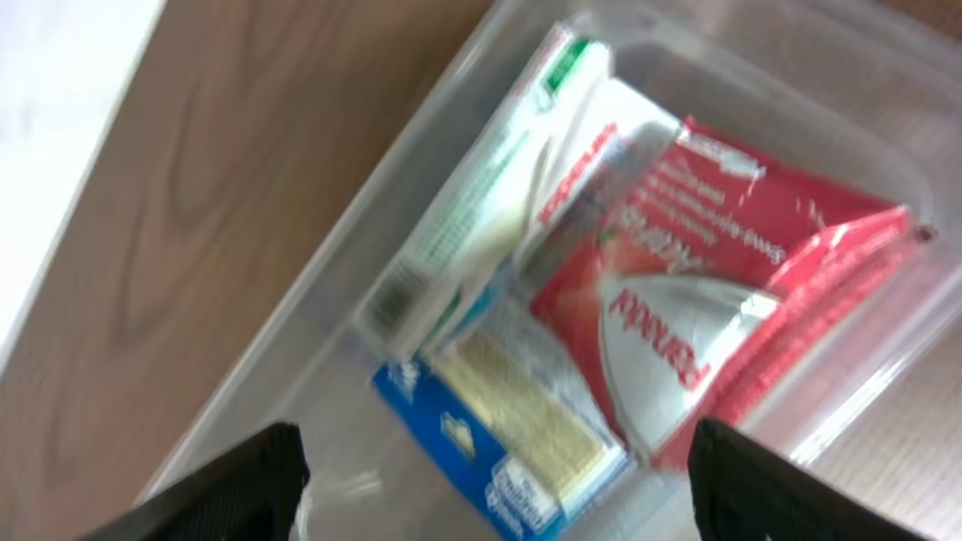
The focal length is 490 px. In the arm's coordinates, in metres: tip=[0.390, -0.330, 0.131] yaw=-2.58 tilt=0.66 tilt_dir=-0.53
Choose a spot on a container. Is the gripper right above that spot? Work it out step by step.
Container: pixel (816, 77)
Going straight down, the gripper lands at: (572, 387)
Gap right in the image ≈ 0.098 m
Gap up in the image ≈ 0.127 m
Image right, in the arm's axes = (cos(yaw), sin(yaw)) = (cos(-2.58), sin(-2.58)) = (-0.846, -0.533)
Image up, in the arm's axes = (-sin(yaw), cos(yaw)) = (0.533, -0.846)
Move = gap right × image right + gap up × image up = 0.098 × (-0.846, -0.533) + 0.127 × (0.533, -0.846) = (-0.015, -0.160) m
New position = tip + move = (0.390, -0.330) + (-0.015, -0.160) = (0.375, -0.490) m
Distance to move = √((-0.015)² + (-0.160)²) = 0.161 m
Lined up (within 0.02 m)? 0.161 ≥ 0.02, so no
